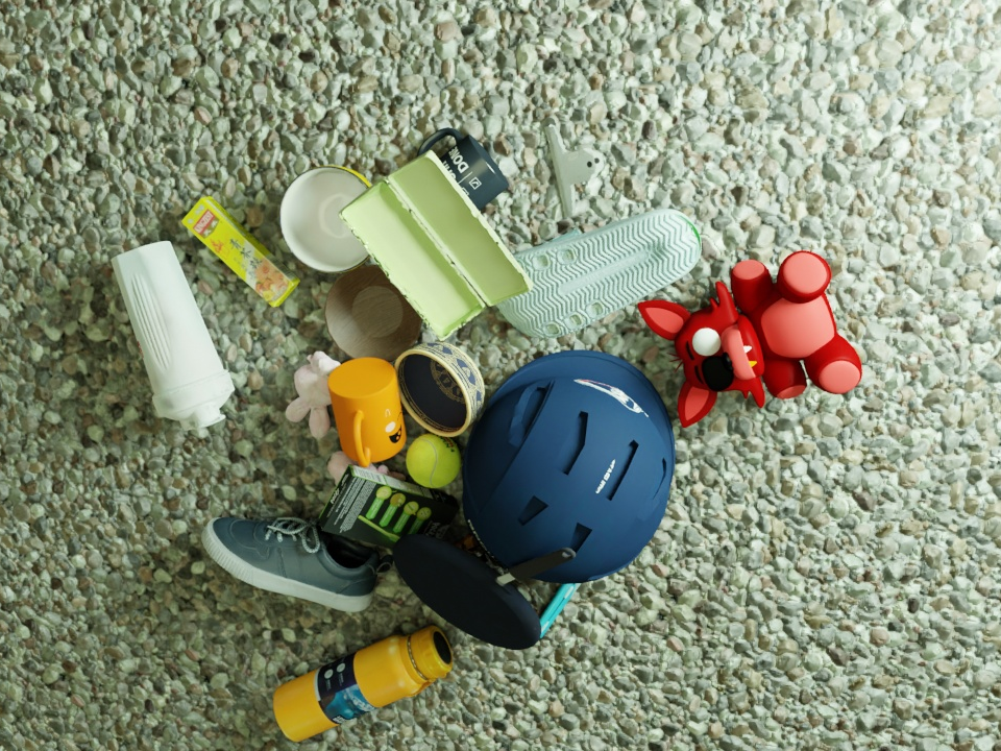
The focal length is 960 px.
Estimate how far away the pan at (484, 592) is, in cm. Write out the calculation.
Edges: (398, 572), (575, 588)
Real span parallel to the image plane ≈ 19.3 cm
Span in the image = √((575 − 398)² + (588 − 572)²) = 178 px
Depth = focal length × real span / span in the image = 960 × 19.3 / 178 = 104.1 cm
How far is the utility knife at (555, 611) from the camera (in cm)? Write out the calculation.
Edges: (574, 583), (540, 635)
Real span parallel to the image plane ≈ 7.6 cm
Span in the image = √((574 − 540)² + (635 − 583)²) = 62 px
Depth = focal length × real span / span in the image = 960 × 7.6 / 62 = 117.7 cm
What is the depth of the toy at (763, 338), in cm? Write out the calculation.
Edges: (649, 329), (830, 270)
Real span parallel to the image plane ≈ 20.3 cm
Span in the image = √((830 − 649)² + (329 − 270)²) = 190 px
Depth = focal length × real span / span in the image = 960 × 20.3 / 190 = 102.6 cm
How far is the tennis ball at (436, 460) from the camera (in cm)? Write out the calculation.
Edges: (405, 460), (461, 460)
Real span parallel to the image plane ≈ 6.6 cm
Span in the image = 461 − 405 = 56 px
Depth = focal length × real span / span in the image = 960 × 6.6 / 56 = 113.1 cm
